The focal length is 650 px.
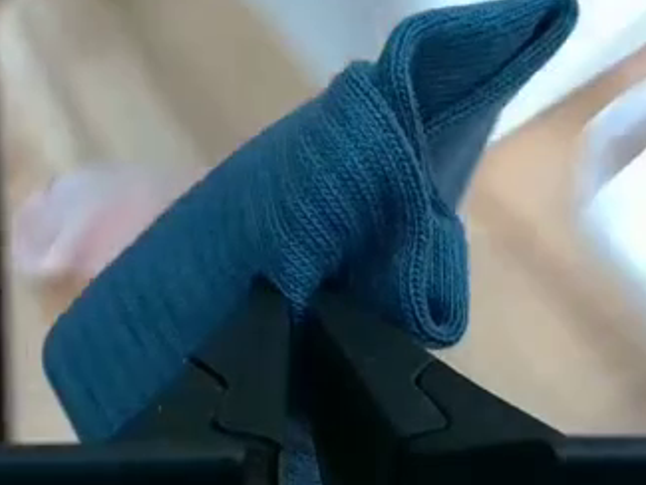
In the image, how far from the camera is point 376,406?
69 millimetres

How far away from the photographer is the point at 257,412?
2.51 inches

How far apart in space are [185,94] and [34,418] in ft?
0.736

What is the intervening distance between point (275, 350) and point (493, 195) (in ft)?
1.033

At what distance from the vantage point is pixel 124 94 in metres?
0.432

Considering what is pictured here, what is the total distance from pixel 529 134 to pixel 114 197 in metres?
0.255

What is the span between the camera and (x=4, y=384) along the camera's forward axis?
1.211 feet

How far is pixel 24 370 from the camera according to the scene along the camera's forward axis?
0.371 metres

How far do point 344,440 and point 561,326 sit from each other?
28.8 cm

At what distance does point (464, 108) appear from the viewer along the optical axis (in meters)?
0.112

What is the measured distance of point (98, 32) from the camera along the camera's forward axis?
0.456 meters

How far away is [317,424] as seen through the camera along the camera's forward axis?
3.72 inches

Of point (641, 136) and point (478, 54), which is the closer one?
point (478, 54)

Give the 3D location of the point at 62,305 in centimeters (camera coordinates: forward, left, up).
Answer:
(38.3, 16.0, -3.9)

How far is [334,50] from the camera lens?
0.329 m

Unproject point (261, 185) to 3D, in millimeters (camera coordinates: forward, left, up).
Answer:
(103, 10, 9)

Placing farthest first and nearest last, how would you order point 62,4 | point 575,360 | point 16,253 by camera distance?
point 62,4
point 16,253
point 575,360

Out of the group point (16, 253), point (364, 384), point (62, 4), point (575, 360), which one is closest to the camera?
point (364, 384)

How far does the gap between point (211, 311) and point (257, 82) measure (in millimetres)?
341

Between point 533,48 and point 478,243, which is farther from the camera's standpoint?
point 478,243

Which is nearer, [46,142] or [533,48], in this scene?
[533,48]

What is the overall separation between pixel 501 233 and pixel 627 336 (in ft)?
0.255

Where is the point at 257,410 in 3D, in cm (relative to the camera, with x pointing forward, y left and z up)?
(6.4, 0.7, -1.6)
